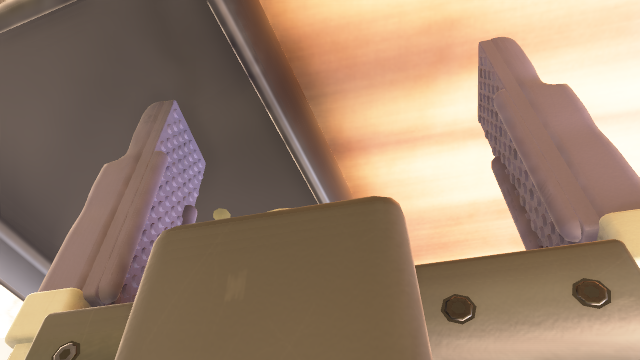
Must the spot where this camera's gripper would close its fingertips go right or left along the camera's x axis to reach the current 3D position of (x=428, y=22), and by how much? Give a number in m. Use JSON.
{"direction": "right", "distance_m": 0.035}

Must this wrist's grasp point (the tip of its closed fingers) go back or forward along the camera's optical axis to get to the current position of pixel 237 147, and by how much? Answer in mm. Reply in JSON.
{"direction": "forward", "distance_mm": 35}

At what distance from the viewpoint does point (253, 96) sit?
0.173 m

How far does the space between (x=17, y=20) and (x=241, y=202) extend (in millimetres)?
108

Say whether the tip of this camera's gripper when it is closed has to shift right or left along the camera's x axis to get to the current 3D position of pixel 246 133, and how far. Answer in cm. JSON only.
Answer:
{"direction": "left", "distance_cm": 3.2}

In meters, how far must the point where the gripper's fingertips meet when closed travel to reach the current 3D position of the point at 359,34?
0.032

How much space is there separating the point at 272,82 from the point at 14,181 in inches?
6.30

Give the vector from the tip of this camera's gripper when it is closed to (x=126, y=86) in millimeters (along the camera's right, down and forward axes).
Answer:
(-76, -12, 23)

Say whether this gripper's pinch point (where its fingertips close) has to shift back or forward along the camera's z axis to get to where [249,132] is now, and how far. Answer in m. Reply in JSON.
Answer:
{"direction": "forward", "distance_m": 0.029}

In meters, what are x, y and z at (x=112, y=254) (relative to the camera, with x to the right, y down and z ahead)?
(-0.046, 0.017, 0.106)

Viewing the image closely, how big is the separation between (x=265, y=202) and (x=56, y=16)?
4.14 inches

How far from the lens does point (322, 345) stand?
0.043 meters

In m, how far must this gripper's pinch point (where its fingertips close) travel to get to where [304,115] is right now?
0.012

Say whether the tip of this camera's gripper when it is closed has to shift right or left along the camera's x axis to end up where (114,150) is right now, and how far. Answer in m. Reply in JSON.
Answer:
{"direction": "left", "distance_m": 0.091}

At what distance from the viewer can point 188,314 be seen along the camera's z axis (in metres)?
0.049

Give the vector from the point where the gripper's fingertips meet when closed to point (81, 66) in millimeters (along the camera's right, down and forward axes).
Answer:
(-91, -18, 20)

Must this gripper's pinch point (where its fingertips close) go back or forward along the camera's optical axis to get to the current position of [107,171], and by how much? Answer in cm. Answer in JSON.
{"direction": "back", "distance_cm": 2.7}

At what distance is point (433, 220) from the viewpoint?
23.2 cm

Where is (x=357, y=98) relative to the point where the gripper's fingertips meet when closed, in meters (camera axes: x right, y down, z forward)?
(0.012, -0.008, 0.030)

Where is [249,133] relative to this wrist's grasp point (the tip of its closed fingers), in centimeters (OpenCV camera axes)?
(-3.0, 0.6, 2.9)
